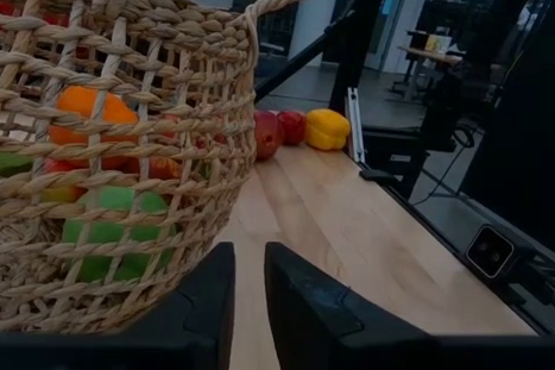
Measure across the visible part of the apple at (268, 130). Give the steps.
Real span ≈ 7.6 cm
Edge pixels: (268, 112), (268, 158)
Span in the image = 158 - 112 = 46 px
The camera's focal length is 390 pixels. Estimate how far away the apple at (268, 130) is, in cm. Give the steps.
Distance = focal length * real span / span in the image = 390 * 7.6 / 46 = 64.4 cm
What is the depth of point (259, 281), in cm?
35.6
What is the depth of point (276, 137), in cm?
64.3
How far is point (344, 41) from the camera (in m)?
0.73
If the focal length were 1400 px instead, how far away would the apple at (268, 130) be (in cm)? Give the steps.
Distance = focal length * real span / span in the image = 1400 * 7.6 / 46 = 231.3 cm
